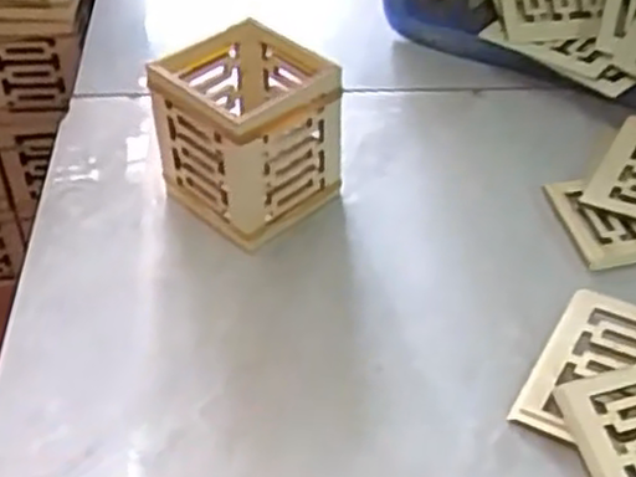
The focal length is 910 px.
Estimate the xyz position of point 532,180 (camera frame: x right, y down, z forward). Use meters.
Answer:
(0.119, -0.032, 0.497)

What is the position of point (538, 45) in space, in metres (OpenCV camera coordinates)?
(0.134, -0.118, 0.548)

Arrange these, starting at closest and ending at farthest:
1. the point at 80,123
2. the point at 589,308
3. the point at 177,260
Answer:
the point at 589,308 → the point at 177,260 → the point at 80,123

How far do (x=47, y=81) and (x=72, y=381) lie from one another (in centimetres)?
30.1

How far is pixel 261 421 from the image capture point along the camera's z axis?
0.388 metres

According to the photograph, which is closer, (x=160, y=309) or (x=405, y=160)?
(x=160, y=309)

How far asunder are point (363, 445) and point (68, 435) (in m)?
0.124

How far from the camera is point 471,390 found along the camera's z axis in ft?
1.308

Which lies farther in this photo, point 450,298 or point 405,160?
point 405,160

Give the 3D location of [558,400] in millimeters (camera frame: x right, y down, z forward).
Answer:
(104, 70, 384)

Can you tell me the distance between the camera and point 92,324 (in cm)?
43.4

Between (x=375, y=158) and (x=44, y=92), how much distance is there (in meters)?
0.267

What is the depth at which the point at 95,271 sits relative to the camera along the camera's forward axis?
47.0 centimetres

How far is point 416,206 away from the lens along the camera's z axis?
1.595 feet

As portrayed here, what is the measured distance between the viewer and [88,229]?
1.628 feet

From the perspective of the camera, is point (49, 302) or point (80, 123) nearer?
point (49, 302)

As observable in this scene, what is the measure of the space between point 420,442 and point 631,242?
0.161 meters

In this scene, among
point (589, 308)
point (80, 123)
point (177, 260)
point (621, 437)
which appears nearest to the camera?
point (621, 437)

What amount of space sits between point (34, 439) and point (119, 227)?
140 mm

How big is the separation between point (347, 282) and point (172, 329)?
8.7 centimetres

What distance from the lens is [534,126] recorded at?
0.534 metres

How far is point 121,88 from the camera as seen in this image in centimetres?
56.3

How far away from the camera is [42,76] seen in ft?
2.097
